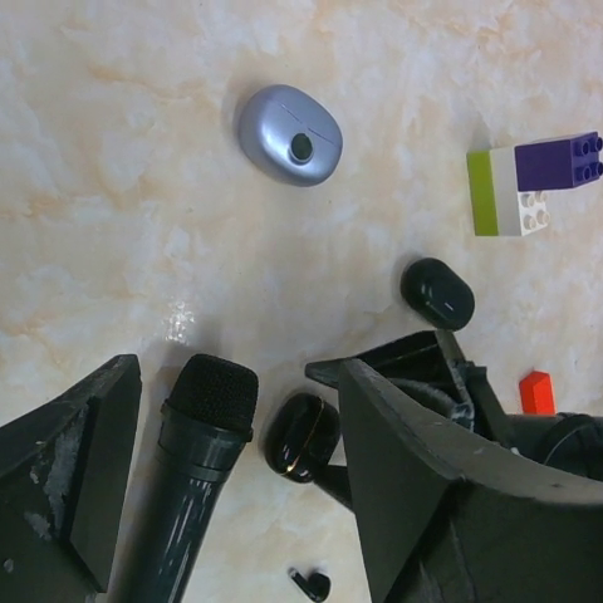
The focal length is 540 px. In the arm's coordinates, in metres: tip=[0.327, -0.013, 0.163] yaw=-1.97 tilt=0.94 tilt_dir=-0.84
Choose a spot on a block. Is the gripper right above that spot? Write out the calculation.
Block: pixel (533, 182)
Where the gripper would land: (90, 325)
Offset right in the picture ≈ 0.289 m
Offset up in the picture ≈ 0.088 m
Picture right, in the arm's axes = (cos(yaw), sin(yaw)) = (cos(-1.97), sin(-1.97)) = (-0.389, -0.921)
Picture up, in the arm's axes = (-sin(yaw), cos(yaw)) = (0.921, -0.389)
Move = offset right × picture right + offset up × picture up = 0.289 × (-0.389, -0.921) + 0.088 × (0.921, -0.389) = (-0.031, -0.300) m
New position = tip + move = (0.327, -0.013) + (-0.031, -0.300) = (0.296, -0.313) m
Length of the move = √((-0.031)² + (-0.300)²) = 0.302 m
Lined up (within 0.02 m)? 0.302 ≥ 0.02, so no
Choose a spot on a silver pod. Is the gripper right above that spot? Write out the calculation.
Silver pod: pixel (290, 133)
Where the gripper would land: (90, 325)
Offset right in the picture ≈ 0.100 m
Offset up in the picture ≈ 0.102 m
Picture right, in the arm's axes = (cos(yaw), sin(yaw)) = (cos(-1.97), sin(-1.97)) = (-0.389, -0.921)
Picture up, in the arm's axes = (-sin(yaw), cos(yaw)) = (0.921, -0.389)
Move = offset right × picture right + offset up × picture up = 0.100 × (-0.389, -0.921) + 0.102 × (0.921, -0.389) = (0.055, -0.132) m
New position = tip + move = (0.327, -0.013) + (0.055, -0.132) = (0.382, -0.145) m
Length of the move = √(0.055² + (-0.132)²) = 0.143 m
Lined up (within 0.02 m)? 0.143 ≥ 0.02, so no
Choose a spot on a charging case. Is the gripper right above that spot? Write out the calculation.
Charging case: pixel (303, 436)
Where the gripper would land: (90, 325)
Offset right in the picture ≈ 0.121 m
Offset up in the picture ≈ -0.071 m
Picture right, in the arm's axes = (cos(yaw), sin(yaw)) = (cos(-1.97), sin(-1.97)) = (-0.389, -0.921)
Picture up, in the arm's axes = (-sin(yaw), cos(yaw)) = (0.921, -0.389)
Move = offset right × picture right + offset up × picture up = 0.121 × (-0.389, -0.921) + (-0.071) × (0.921, -0.389) = (-0.112, -0.084) m
New position = tip + move = (0.327, -0.013) + (-0.112, -0.084) = (0.215, -0.097) m
Length of the move = √((-0.112)² + (-0.084)²) = 0.140 m
Lined up (within 0.02 m)? 0.140 ≥ 0.02, so no
